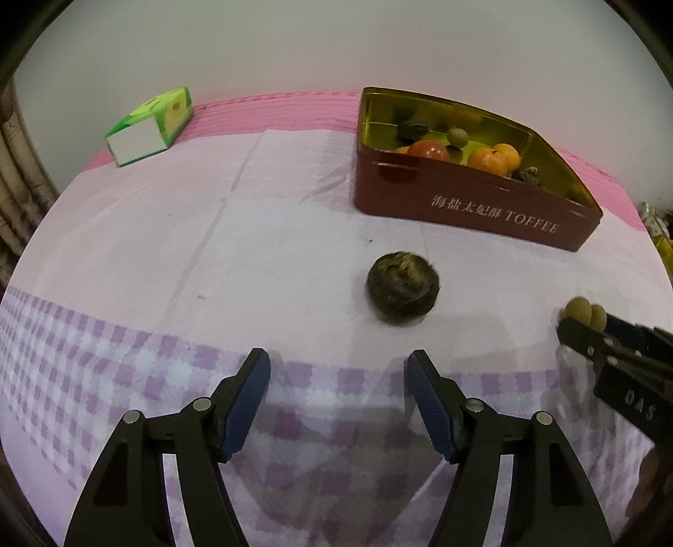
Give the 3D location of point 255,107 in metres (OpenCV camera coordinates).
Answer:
(-0.123, -0.262, 0.306)

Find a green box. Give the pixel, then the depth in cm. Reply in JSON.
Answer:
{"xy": [152, 124], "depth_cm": 21.6}

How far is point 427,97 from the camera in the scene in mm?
229

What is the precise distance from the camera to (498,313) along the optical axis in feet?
0.452

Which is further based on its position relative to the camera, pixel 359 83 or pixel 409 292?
pixel 359 83

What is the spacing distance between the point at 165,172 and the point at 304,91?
10.14 inches

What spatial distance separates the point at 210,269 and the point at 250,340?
0.057 metres

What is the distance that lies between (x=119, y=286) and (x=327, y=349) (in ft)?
0.524

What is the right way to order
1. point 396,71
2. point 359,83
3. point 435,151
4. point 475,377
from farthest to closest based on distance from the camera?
1. point 359,83
2. point 396,71
3. point 435,151
4. point 475,377

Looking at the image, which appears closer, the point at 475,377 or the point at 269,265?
the point at 475,377

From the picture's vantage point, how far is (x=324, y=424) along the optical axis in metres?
0.106

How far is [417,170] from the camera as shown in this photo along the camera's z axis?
0.143 m

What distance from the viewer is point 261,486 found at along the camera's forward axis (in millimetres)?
88

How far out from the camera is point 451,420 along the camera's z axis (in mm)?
66

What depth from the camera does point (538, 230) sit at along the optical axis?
0.162 metres

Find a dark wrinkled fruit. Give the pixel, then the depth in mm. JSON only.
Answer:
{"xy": [403, 286], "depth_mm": 120}

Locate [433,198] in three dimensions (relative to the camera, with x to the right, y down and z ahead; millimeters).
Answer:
(64, -57, 158)

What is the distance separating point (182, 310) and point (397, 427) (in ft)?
0.437

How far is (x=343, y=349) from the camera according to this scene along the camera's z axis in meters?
0.126
